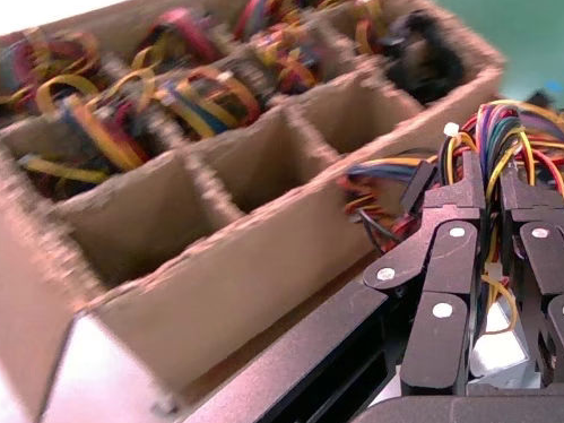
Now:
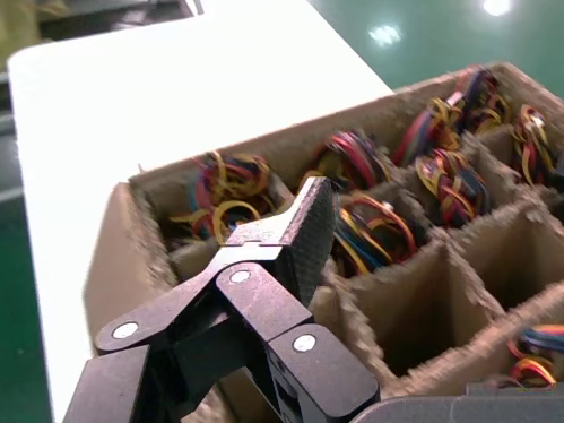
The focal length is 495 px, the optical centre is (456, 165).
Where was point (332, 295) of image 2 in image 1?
[178, 156]
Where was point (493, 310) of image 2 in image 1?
[332, 158]
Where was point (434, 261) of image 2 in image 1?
[277, 123]
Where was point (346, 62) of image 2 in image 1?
out of view
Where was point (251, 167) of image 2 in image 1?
[78, 45]
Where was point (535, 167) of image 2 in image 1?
[372, 39]
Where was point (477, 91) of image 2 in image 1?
out of view
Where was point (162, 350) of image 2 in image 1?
on the gripper
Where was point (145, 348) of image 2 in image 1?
on the gripper
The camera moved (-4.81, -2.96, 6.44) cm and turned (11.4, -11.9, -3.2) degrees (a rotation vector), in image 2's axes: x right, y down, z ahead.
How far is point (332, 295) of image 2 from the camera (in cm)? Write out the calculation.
Match in image 1: (178, 156)
Lens distortion: small
Without the rotation = (178, 156) rotated by (-11.4, 11.9, 3.2) degrees = (297, 240)
Parallax in y = 240 - 295 = -55 px
Pixels from centre = 240 - 165 = 75 px
Depth = (focal length * move down - pixels from centre * move ahead) / parallax = (495 * (-2.96) - 75 * 6.44) / (-55) = (-1465.2 - 483) / (-55) = -1948.2 / (-55) = 35.4 cm
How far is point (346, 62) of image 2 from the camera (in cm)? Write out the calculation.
Match in image 1: out of view, so can't triangulate
Depth: about 96.6 cm
